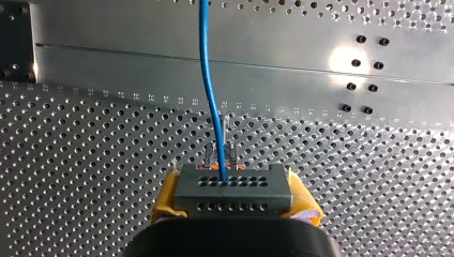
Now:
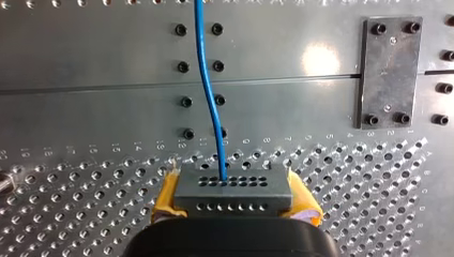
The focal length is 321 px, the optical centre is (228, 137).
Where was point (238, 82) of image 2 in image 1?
[387, 79]
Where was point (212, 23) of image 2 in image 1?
[382, 37]
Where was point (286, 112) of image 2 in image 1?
[414, 103]
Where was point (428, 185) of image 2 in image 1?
out of view
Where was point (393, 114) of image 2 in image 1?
out of view
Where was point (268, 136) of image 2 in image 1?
[397, 118]
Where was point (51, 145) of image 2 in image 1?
[257, 102]
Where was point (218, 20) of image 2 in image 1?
[386, 36]
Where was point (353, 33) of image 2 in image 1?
out of view
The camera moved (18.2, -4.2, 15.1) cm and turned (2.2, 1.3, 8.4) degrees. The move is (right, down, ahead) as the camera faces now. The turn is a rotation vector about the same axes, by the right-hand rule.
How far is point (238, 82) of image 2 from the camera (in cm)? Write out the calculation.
Match in image 1: (387, 79)
Lens distortion: small
Corrected for the turn = (387, 79) rotated by (-2.2, -1.3, -8.4) degrees = (368, 71)
Shift in x = 368 - 238 = 130 px
Pixels from centre = 368 - 228 = 140 px
Depth = (focal length * move right - pixels from centre * move ahead) / shift = (321 * 18.2 - 140 * 15.1) / 130 = (5842.2 - 2114) / 130 = 3728.2 / 130 = 28.7 cm
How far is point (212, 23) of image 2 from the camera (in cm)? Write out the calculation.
Match in image 1: (382, 37)
Lens distortion: small
Corrected for the turn = (382, 37) rotated by (-2.2, -1.3, -8.4) degrees = (356, 31)
Shift in x = 356 - 212 = 144 px
Pixels from centre = 356 - 228 = 128 px
Depth = (focal length * move right - pixels from centre * move ahead) / shift = (321 * 18.2 - 128 * 15.1) / 144 = (5842.2 - 1932.8) / 144 = 3909.4 / 144 = 27.1 cm
